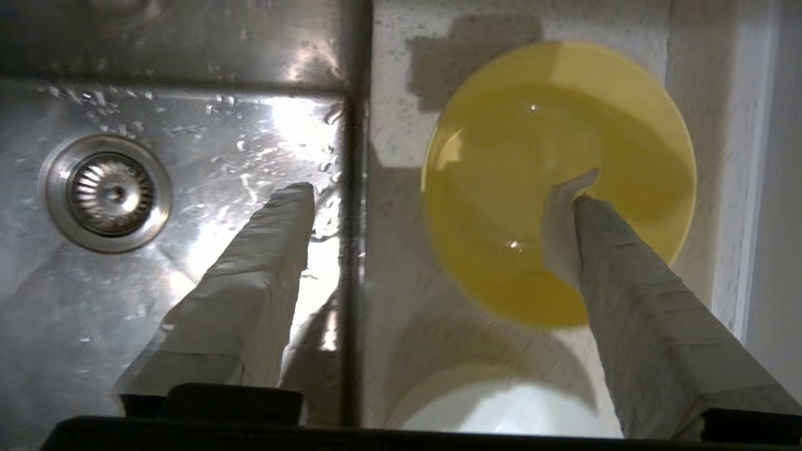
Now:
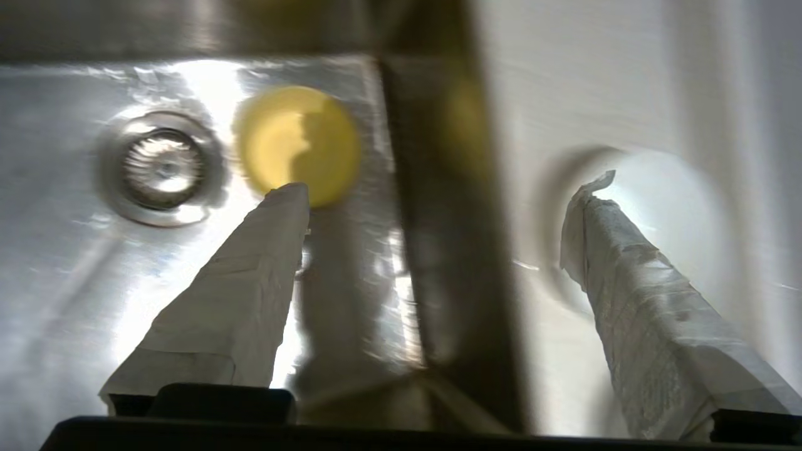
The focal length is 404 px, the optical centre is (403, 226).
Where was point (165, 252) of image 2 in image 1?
[111, 277]
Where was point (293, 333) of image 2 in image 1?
hidden
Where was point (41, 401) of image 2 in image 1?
out of view
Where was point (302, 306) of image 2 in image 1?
hidden
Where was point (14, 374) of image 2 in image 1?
out of view
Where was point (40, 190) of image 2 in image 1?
out of view
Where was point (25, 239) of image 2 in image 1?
out of view
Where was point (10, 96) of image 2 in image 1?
out of view
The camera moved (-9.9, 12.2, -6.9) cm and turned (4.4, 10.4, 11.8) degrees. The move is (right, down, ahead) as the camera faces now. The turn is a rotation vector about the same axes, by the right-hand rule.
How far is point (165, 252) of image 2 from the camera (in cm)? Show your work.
In image 1: (111, 277)
Lens distortion: small
Without the rotation = (111, 277) rotated by (-4.4, -10.4, -11.8) degrees = (-2, 399)
Disparity in x = -2 - 165 = -167 px
Pixels from centre = -2 - 403 = -405 px
Depth = (focal length * move right - pixels from centre * move ahead) / disparity = (404 * (-9.9) - (-405) * (-6.9)) / (-167) = (-3999.6 - 2794.5) / (-167) = -6794.1 / (-167) = 40.7 cm
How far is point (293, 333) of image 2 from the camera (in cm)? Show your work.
In image 1: hidden, so can't triangulate
Depth ≈ 43.6 cm
